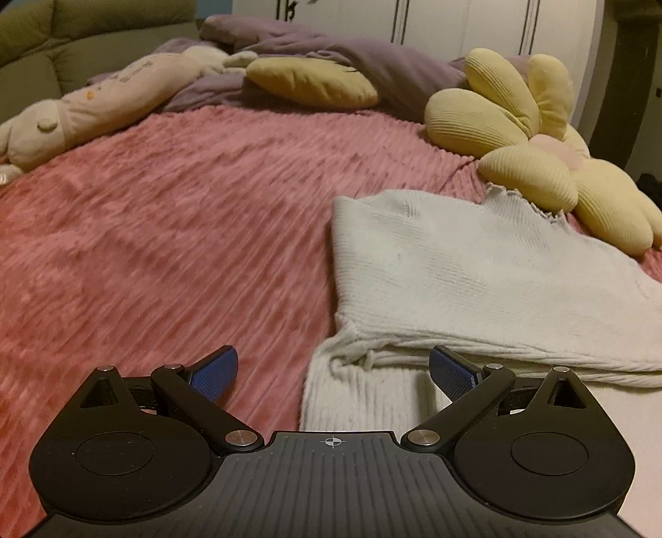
<question>Which sits closer to the camera, the spot at (563, 383) or the spot at (567, 214), in this frame?</question>
<answer>Should be the spot at (563, 383).</answer>
<question>Any yellow pillow in view? (Y/N)</question>
<answer>Y</answer>
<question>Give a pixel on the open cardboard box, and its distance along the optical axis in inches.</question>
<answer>The camera can't see the open cardboard box from here.</answer>
<question>Guess how far the purple blanket seen at (371, 66) is from the lens.</question>
<answer>Maybe 21.8 in.</answer>
<question>Locate a plush toy and estimate the distance from the camera (inches).</question>
<answer>(90, 106), 14.9 in</answer>
